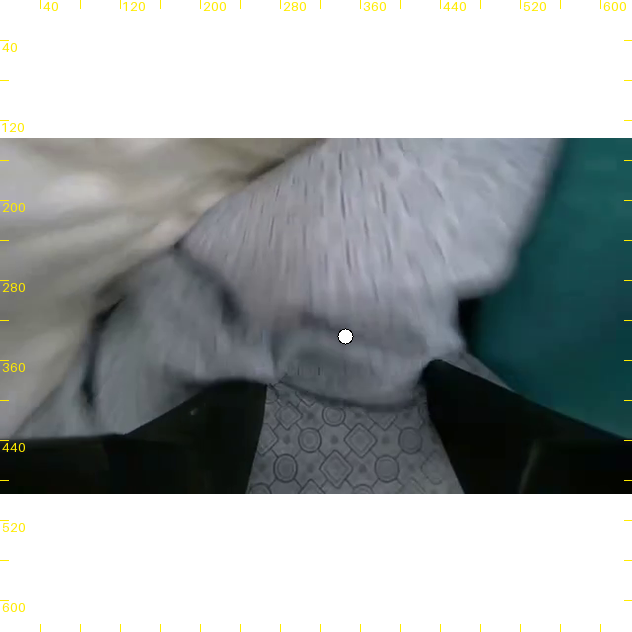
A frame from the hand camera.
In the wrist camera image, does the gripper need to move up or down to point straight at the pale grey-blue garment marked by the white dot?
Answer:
Up
